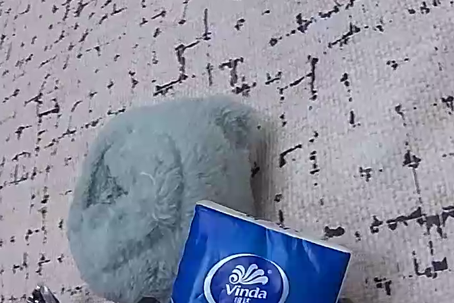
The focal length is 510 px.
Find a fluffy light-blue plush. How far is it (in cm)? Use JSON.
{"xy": [154, 160], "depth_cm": 18.0}
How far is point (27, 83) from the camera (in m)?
0.374
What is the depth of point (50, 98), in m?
0.348
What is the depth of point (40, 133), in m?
0.344
